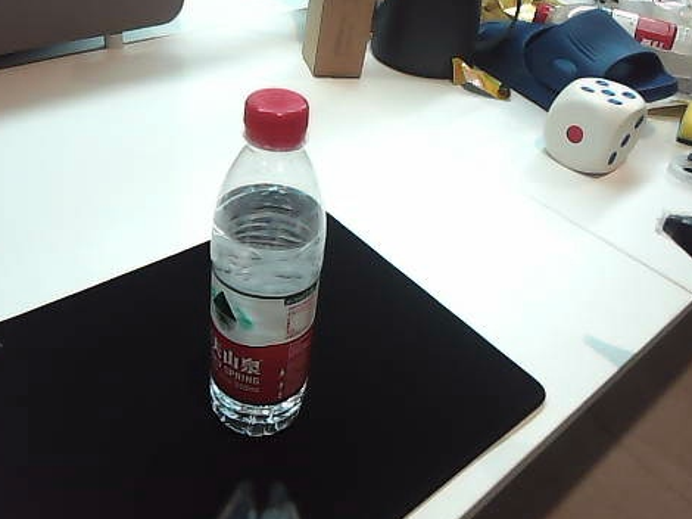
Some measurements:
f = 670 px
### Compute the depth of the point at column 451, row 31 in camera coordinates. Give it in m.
Depth: 0.875 m.

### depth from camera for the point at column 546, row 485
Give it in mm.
Estimated at 1200 mm.

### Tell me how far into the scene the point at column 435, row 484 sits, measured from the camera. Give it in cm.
It's roughly 43.6 cm from the lens.

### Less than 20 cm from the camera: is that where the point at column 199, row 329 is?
No.

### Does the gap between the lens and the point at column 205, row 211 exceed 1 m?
No.

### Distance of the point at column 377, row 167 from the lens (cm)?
Roughly 71.7 cm.

